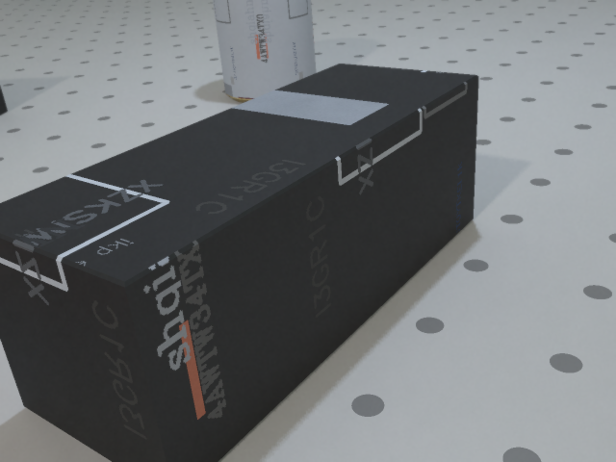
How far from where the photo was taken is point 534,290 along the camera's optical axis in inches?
9.84

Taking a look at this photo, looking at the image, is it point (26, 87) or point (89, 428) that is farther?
point (26, 87)

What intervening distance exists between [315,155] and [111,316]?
0.083 metres

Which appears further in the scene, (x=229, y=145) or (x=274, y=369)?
(x=229, y=145)

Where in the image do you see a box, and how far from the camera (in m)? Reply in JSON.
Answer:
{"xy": [229, 257], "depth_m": 0.170}

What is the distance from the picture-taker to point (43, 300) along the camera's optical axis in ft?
0.559

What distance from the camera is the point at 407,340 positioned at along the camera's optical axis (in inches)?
8.99

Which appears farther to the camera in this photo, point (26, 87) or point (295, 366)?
point (26, 87)

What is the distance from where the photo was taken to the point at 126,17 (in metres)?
0.972

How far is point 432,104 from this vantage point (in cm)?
24.6

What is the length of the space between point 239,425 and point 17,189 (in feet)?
0.852

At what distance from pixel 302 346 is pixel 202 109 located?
335 mm

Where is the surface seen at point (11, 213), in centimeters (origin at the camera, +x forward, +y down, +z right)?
(18.2, -0.5, -8.2)

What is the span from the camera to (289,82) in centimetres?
49.8

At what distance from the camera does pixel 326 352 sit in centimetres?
22.1

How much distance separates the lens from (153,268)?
0.149 m

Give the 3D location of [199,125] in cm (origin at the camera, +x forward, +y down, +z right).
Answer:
(24.1, -3.8, -4.0)

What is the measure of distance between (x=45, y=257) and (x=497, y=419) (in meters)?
0.132
